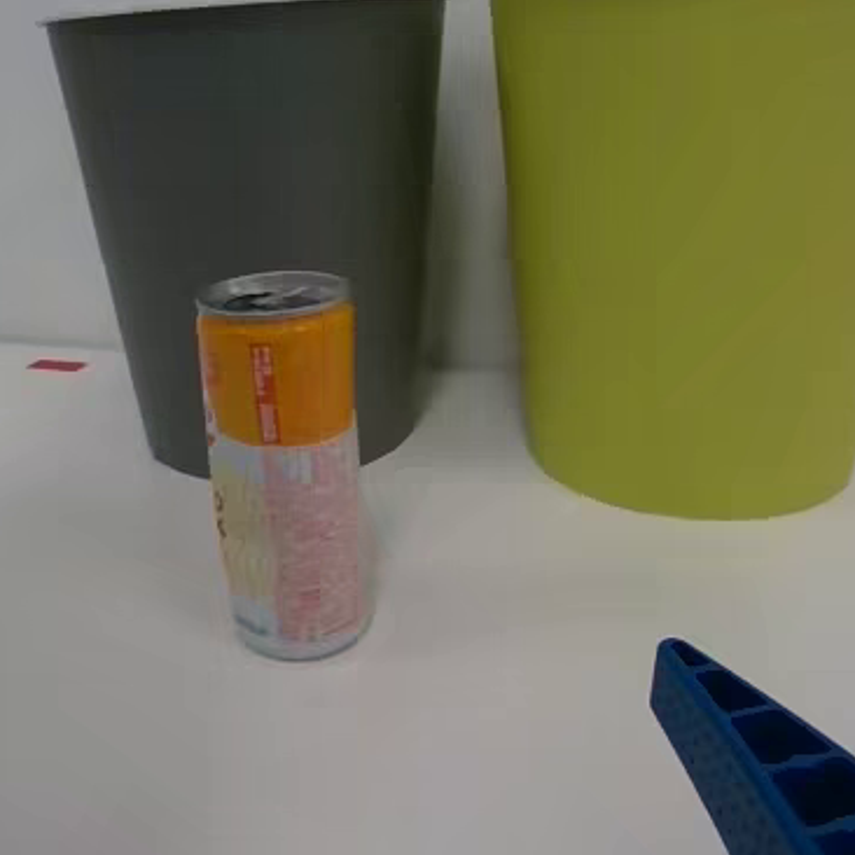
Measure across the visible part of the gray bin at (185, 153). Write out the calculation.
Real size ~ 16.3 cm
Edges: (101, 249), (425, 224)
Size in the image = sqrt((425 - 101)**2 + (249 - 224)**2) = 325 px
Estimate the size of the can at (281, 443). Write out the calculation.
Real size ~ 13.9 cm
Edges: (273, 274), (292, 657)
Size in the image = sqrt((292 - 273)**2 + (657 - 274)**2) = 383 px
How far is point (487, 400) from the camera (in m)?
0.56
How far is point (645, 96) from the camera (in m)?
0.35
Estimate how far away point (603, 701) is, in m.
0.31
